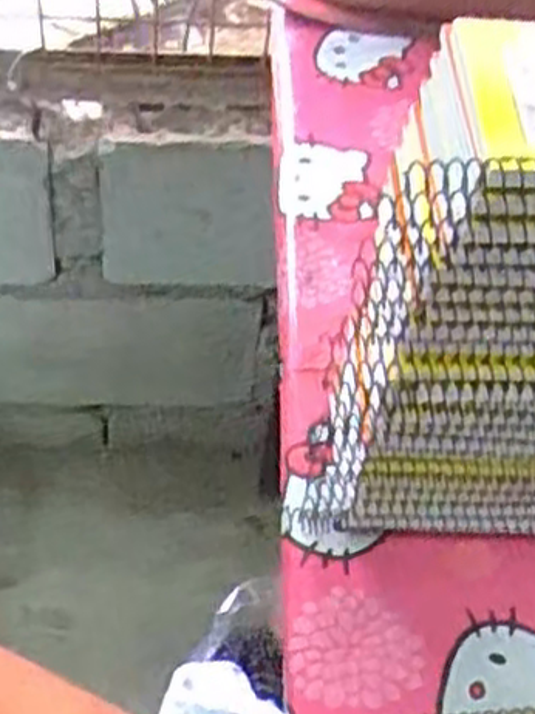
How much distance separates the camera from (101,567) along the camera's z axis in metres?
1.338

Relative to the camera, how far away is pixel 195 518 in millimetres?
1352

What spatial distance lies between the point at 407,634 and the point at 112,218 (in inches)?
28.16

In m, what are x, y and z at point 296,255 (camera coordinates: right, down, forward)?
(0.018, -0.064, 0.679)

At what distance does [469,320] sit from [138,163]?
716 mm

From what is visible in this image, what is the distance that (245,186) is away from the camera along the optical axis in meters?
1.107

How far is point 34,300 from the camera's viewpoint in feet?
3.904

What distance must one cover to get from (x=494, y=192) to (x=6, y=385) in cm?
102.3

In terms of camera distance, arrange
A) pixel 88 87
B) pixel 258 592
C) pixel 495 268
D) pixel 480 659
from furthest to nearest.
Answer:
pixel 88 87, pixel 258 592, pixel 480 659, pixel 495 268

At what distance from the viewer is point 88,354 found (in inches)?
50.10

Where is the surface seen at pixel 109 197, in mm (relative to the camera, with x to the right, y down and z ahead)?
(-165, -166, 1097)

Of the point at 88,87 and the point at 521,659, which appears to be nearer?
the point at 521,659

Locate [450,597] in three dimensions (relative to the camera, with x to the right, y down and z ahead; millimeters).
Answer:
(92, 121, 526)

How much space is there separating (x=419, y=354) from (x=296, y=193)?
30.3cm

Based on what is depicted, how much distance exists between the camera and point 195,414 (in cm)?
136.5

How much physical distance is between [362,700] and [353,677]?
12 millimetres

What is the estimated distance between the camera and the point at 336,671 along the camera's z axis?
498mm

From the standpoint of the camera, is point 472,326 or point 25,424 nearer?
point 472,326

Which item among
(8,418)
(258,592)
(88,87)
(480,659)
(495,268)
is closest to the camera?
(495,268)

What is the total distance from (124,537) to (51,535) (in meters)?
0.094

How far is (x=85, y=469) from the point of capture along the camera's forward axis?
1345mm

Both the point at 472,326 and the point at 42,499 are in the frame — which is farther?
the point at 42,499

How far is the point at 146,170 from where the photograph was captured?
1082 millimetres
